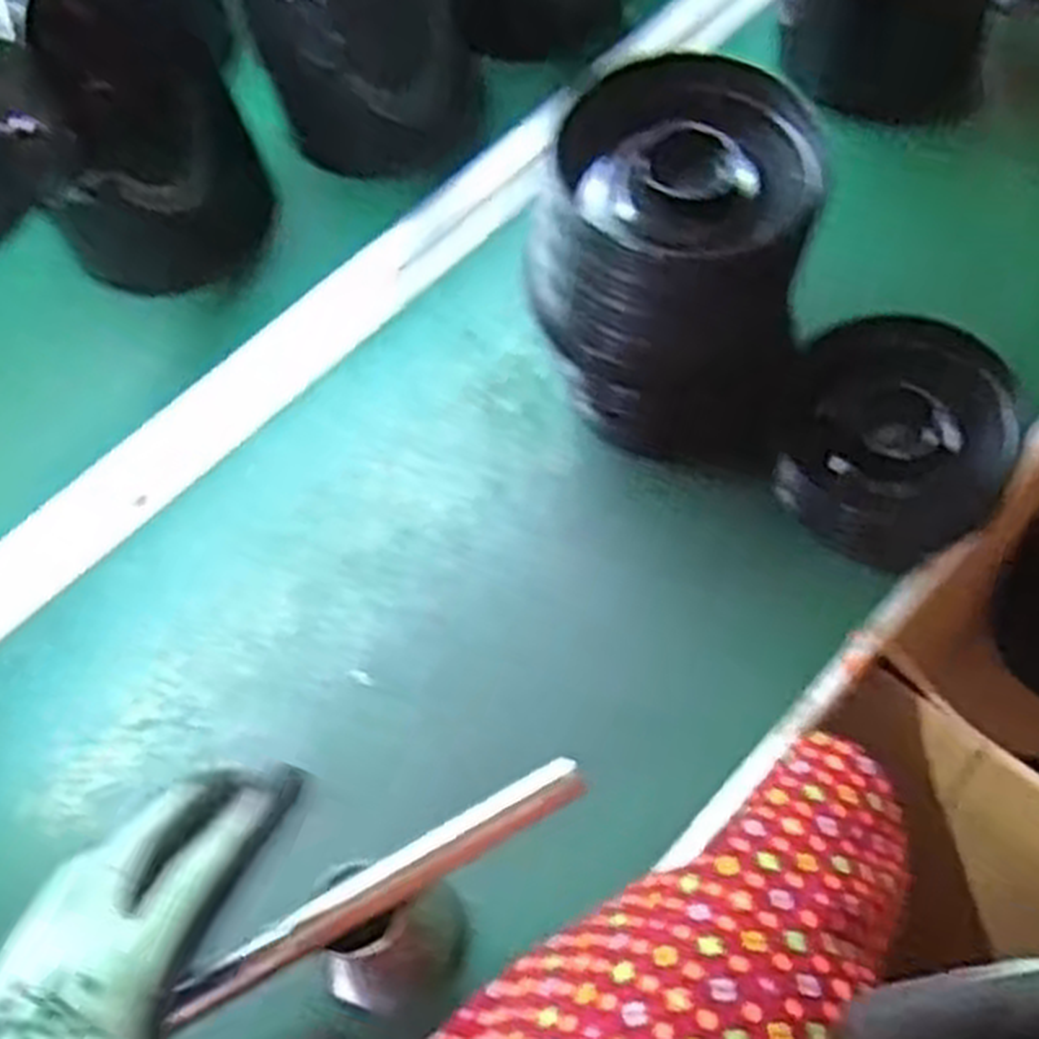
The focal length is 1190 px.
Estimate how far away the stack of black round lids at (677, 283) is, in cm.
58.3
